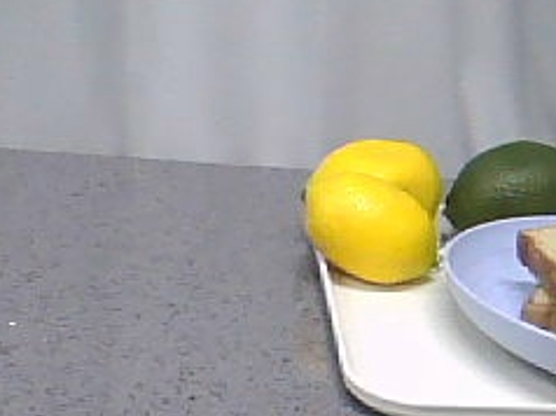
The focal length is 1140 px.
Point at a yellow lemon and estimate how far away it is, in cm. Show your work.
Pixel: (370, 227)
Edge pixels: (307, 229), (435, 229)
Apparent span = 435 − 307 = 128 px
Actual span ≈ 7.1 cm
Distance from the camera = focal length × actual span / apparent span = 1140 × 7.1 / 128 = 63.2 cm
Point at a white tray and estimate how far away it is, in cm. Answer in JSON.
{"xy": [417, 361], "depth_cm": 57.3}
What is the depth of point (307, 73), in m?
0.81
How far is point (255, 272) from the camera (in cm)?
65.9
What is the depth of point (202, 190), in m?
0.78
